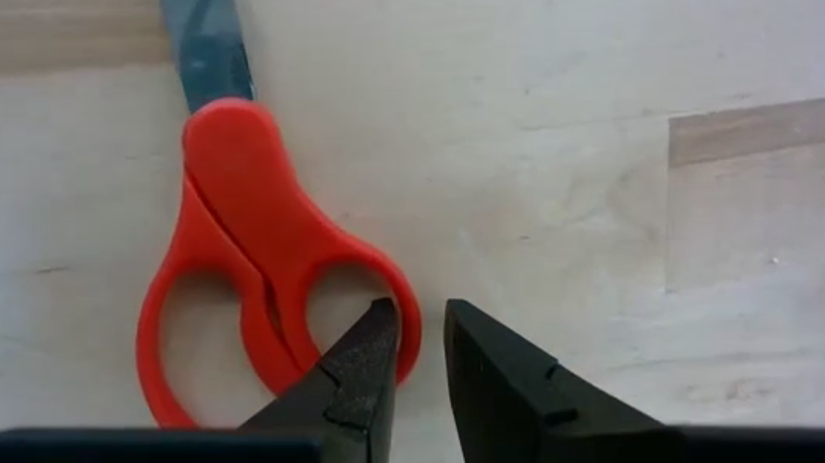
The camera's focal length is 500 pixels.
1. If this photo were printed on thin paper and viewed from the back against a light, which side would the red-handled scissors be on, right or left? Return JSON.
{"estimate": "right"}
2. For the grey blade to come late in a sideways sweep across the picture, which side should the sweep start on, left or right? Return JSON.
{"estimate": "right"}
3. If you cut the photo in half but wanted to keep the grey blade, which half would you keep, right or left? Return JSON.
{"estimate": "left"}
